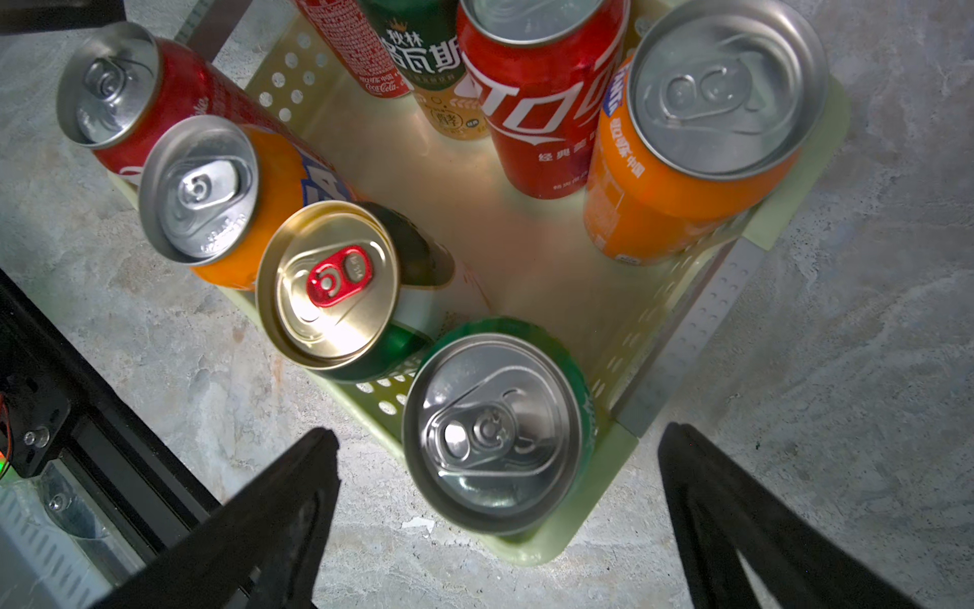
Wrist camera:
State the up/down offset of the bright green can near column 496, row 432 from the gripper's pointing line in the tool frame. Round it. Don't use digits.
one centimetre up
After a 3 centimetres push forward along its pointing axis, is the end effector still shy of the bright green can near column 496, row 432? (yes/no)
no
